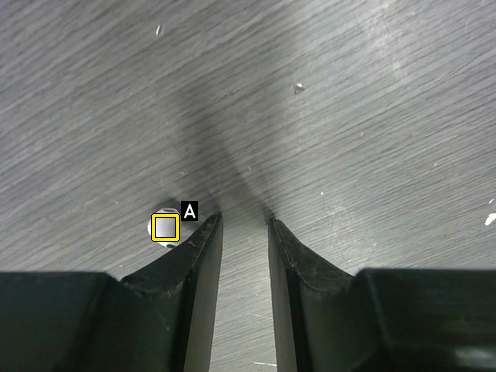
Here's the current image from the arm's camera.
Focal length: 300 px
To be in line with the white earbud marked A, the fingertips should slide 3.5 cm left.
